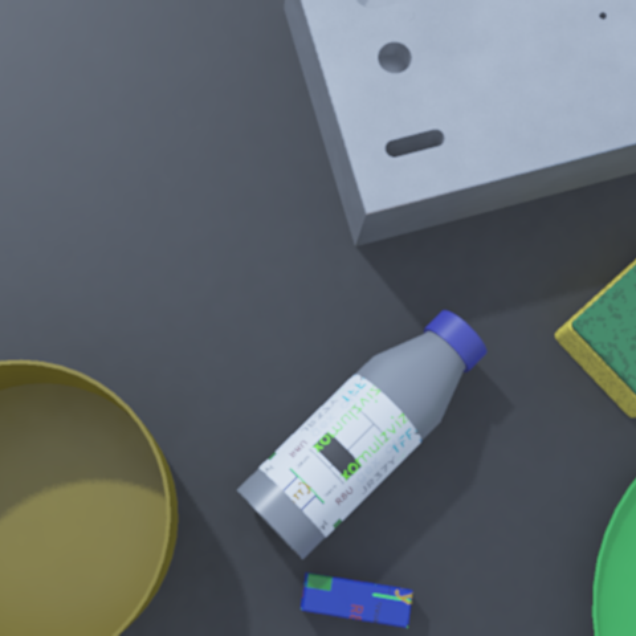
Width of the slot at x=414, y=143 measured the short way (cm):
0.9
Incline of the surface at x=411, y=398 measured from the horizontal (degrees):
12
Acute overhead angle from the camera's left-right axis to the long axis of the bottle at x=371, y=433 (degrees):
45
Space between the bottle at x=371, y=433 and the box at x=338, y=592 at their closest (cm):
0.8
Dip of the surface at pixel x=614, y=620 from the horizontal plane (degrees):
21
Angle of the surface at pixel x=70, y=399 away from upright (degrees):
90
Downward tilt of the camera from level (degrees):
78
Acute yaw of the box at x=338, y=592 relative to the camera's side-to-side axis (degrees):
9
